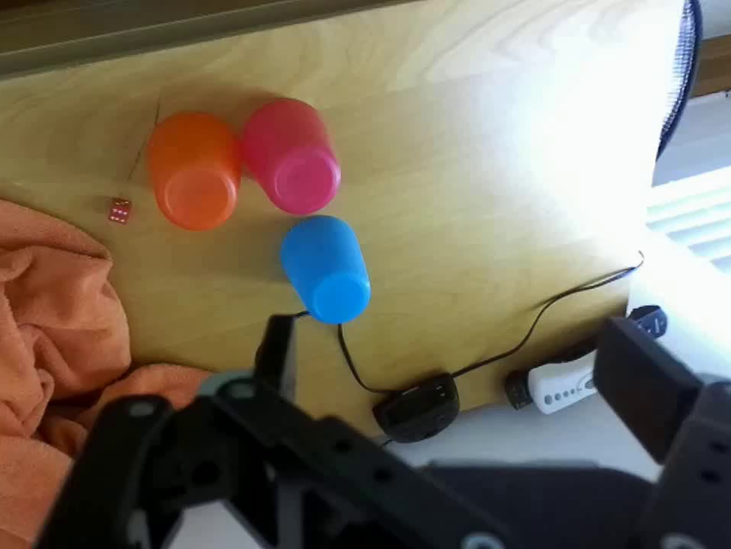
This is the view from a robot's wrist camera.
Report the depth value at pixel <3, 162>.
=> Depth: 0.419 metres.
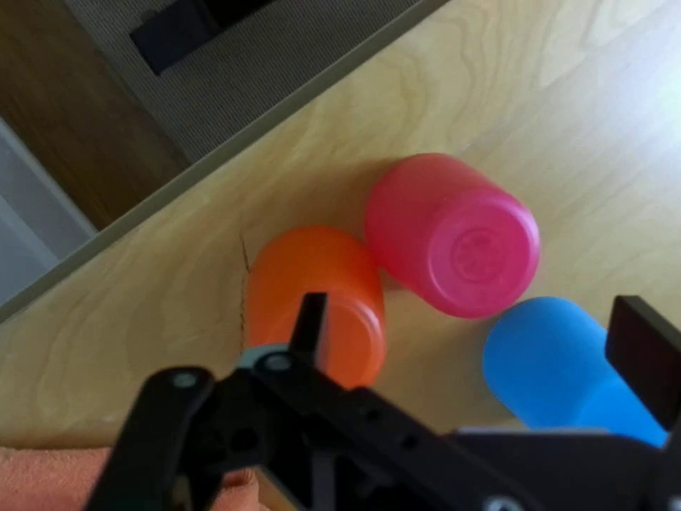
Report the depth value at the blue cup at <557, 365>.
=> Depth: 0.252 metres.
